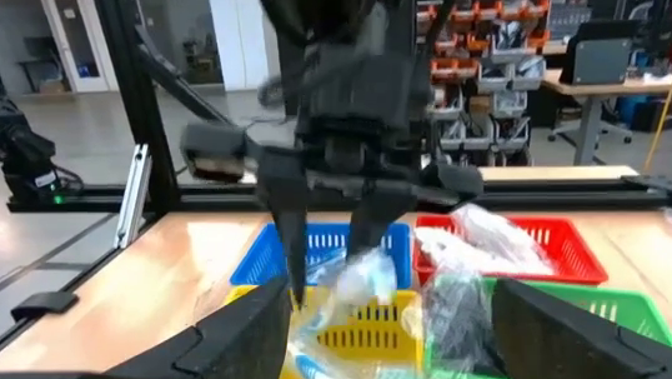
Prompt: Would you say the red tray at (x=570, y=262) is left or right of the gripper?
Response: Right.

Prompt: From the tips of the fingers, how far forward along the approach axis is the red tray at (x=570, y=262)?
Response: 9.2 in.

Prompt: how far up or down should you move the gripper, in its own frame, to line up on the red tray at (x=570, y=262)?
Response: 4.2 in down.

